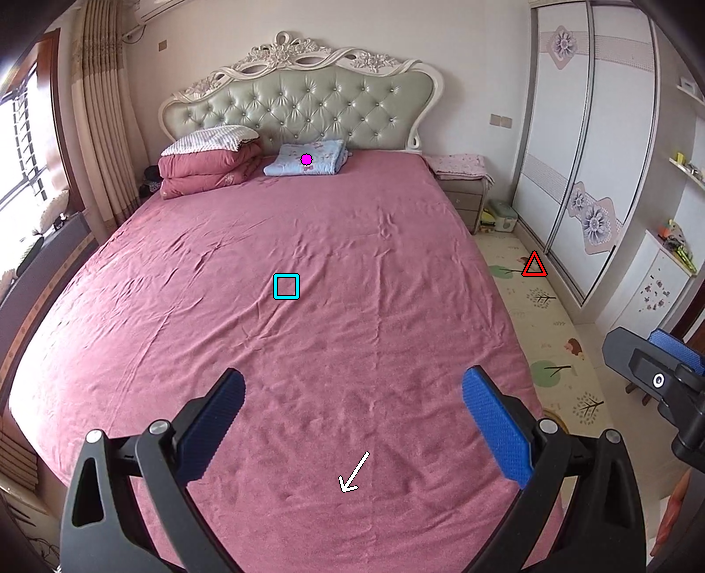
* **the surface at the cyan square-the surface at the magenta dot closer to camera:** surface at the cyan square
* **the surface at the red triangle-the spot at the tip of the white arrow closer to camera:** spot at the tip of the white arrow
